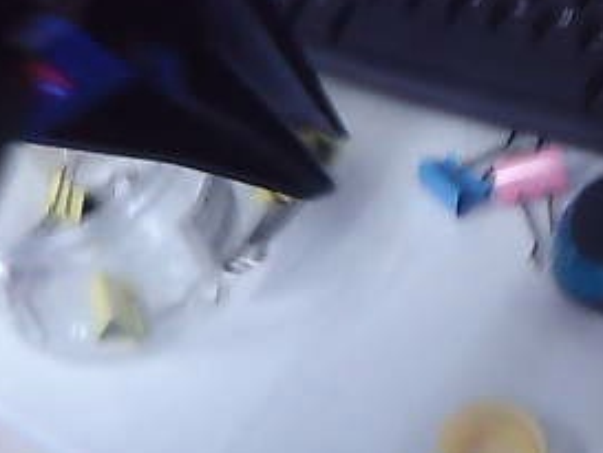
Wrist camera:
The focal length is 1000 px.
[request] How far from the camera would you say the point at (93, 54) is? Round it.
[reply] Roughly 20 centimeters.
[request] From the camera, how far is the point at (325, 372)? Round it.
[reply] About 34 centimeters from the camera.
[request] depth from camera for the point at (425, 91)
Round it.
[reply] About 41 centimeters from the camera.
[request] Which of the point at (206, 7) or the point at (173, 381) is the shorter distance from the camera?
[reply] The nearer one is the point at (206, 7).
